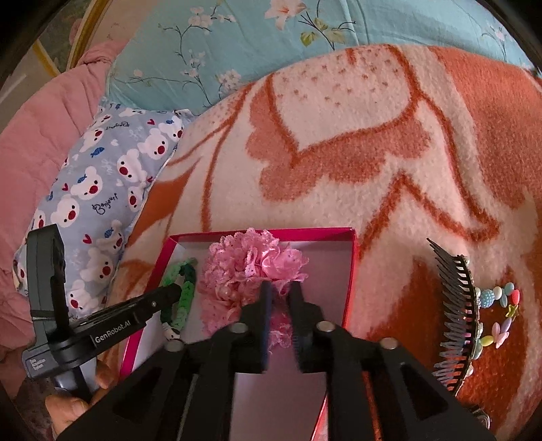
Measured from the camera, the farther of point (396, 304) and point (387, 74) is point (387, 74).
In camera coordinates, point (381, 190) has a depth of 159 mm.
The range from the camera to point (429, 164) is 146 mm.
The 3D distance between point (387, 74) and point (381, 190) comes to 171 mm.
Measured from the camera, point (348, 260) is 134 mm away.
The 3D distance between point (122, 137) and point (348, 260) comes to 466 mm.
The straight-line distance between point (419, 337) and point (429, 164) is 147 mm.
